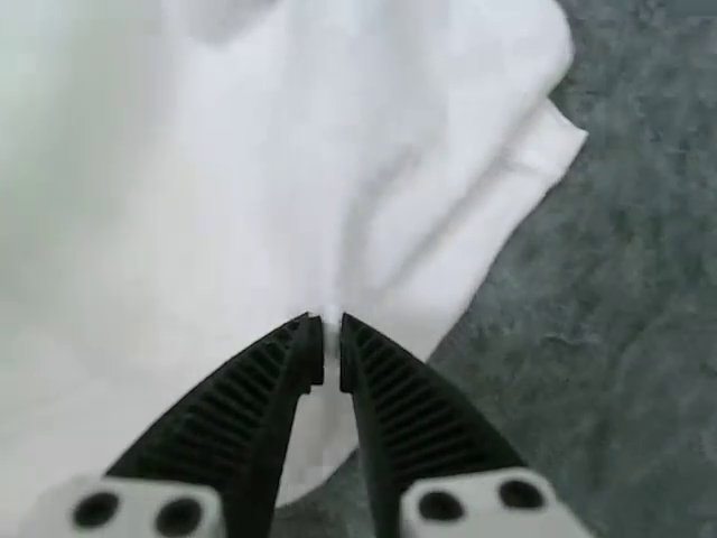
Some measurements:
farther object (the white shirt @ (x=224, y=169) | the spot at pixel (x=463, y=500)) - the white shirt @ (x=224, y=169)
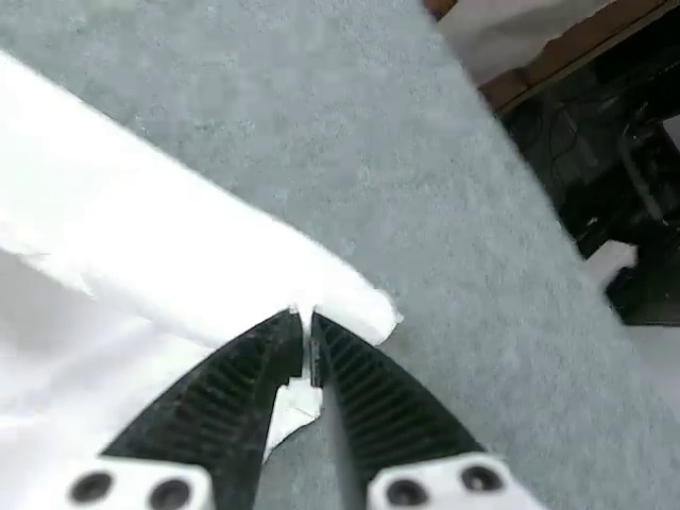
farther object (the spot at pixel (x=457, y=434) | the spot at pixel (x=404, y=292)) - the spot at pixel (x=404, y=292)
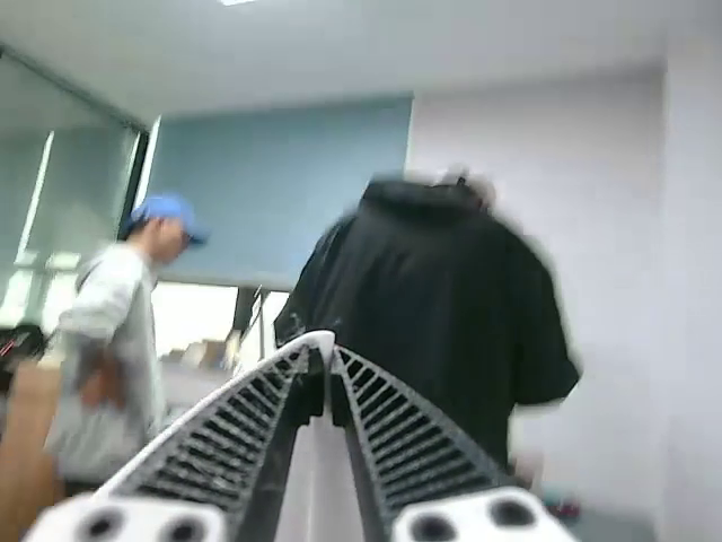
farther object (the spot at pixel (x=106, y=104) | the white shirt @ (x=109, y=311)) - the spot at pixel (x=106, y=104)
